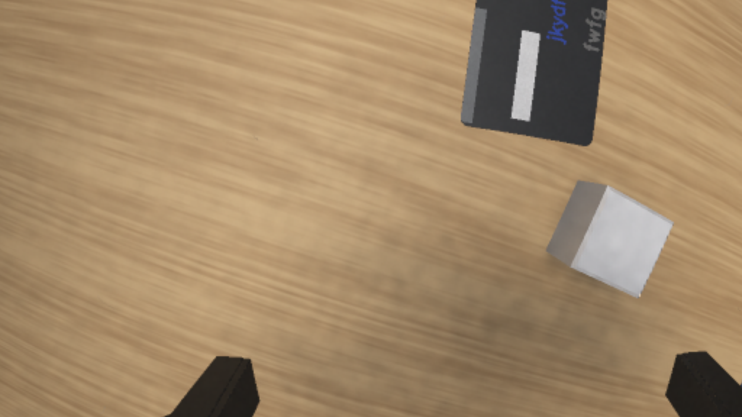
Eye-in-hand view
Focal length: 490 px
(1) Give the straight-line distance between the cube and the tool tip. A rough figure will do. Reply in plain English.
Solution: Close to 3in.
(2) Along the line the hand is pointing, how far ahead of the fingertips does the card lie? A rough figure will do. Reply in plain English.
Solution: Approx. 4in.
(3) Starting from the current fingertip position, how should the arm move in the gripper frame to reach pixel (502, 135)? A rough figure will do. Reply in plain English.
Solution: 1in right, 2in up and 4in forward from the fingertips.
